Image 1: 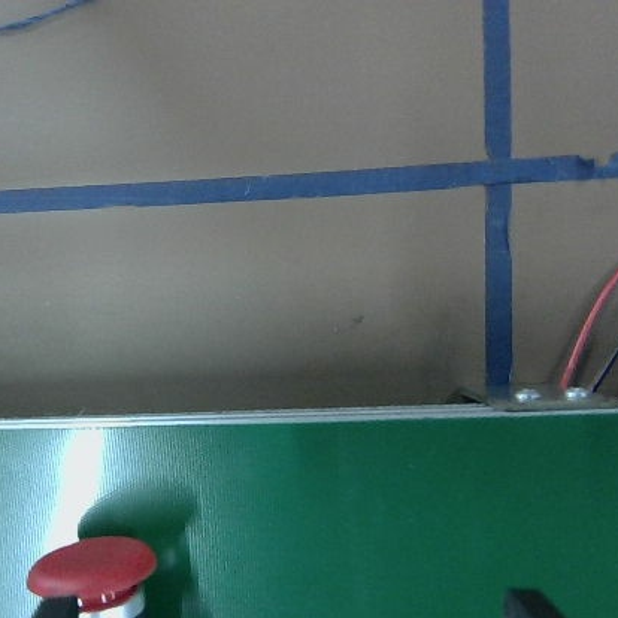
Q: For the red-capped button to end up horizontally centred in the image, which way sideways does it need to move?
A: right
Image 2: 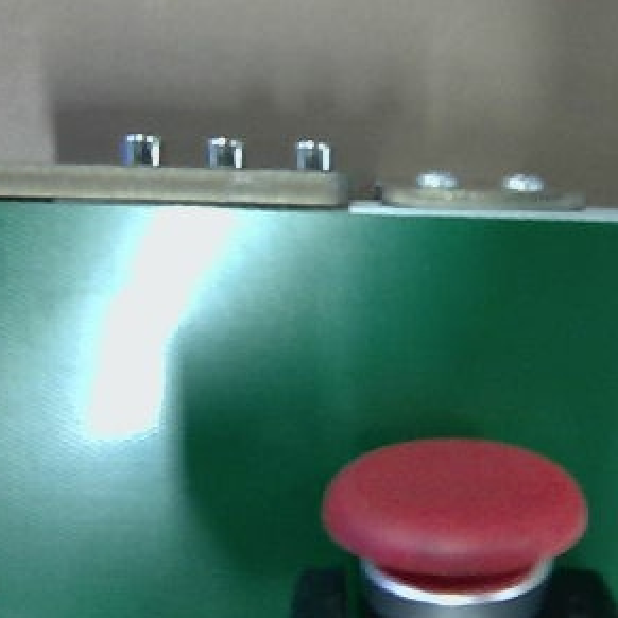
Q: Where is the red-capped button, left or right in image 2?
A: right
